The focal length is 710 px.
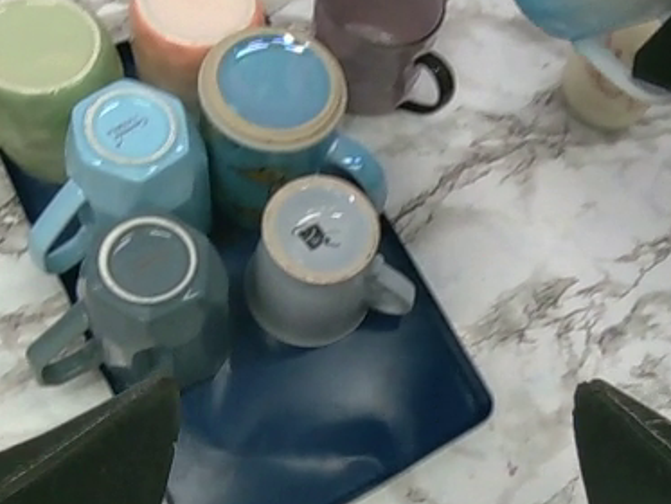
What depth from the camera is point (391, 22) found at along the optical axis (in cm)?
53.8

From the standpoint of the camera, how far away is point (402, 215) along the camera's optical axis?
0.52m

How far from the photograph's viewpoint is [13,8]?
0.44 meters

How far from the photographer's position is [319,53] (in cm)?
42.6

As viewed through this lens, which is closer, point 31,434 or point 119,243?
point 119,243

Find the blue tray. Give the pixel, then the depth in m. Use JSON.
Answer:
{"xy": [312, 465], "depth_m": 0.440}

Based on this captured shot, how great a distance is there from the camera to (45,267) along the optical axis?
1.412ft

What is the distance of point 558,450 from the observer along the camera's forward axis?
1.530 feet

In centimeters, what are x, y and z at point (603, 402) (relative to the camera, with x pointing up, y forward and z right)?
(-2.7, 12.3, 4.9)

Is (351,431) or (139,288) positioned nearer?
(139,288)

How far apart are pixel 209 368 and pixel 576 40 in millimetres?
282

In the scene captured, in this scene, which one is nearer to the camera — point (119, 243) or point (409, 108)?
point (119, 243)

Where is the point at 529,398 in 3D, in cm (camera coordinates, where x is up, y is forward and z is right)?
(-10.3, 47.9, 13.7)

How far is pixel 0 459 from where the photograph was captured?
10.3 centimetres

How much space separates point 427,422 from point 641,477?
14.44 inches

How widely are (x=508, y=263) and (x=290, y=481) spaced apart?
22.3cm

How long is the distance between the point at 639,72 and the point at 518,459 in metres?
0.26

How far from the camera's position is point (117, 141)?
1.283 feet
